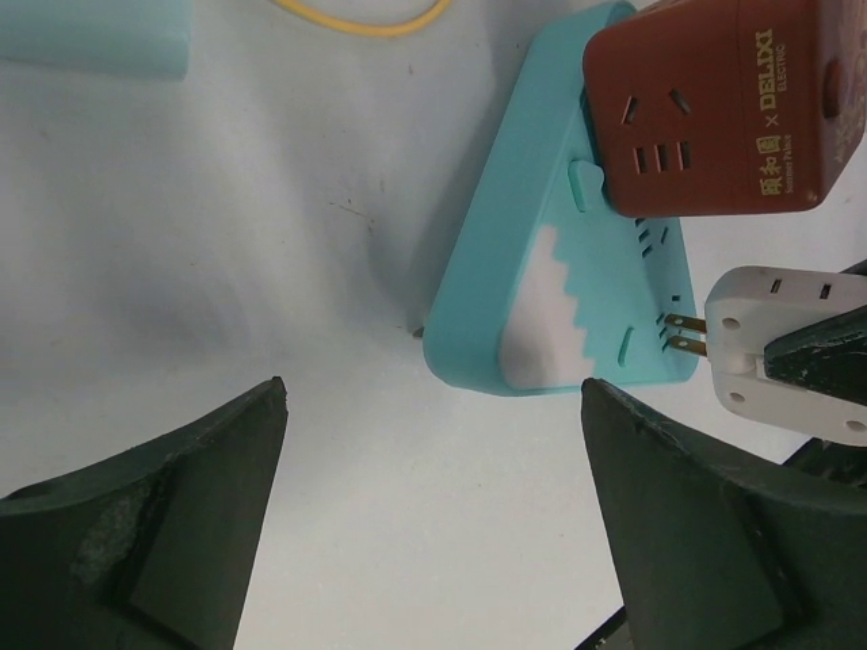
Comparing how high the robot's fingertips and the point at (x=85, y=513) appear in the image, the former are higher.
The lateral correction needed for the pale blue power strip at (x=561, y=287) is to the right.
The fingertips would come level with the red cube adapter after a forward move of 0.04 m.
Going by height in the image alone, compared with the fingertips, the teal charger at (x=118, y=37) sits higher.
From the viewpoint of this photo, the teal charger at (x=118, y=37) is 0.12 m away.
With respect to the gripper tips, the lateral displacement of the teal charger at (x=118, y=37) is 0.07 m left.
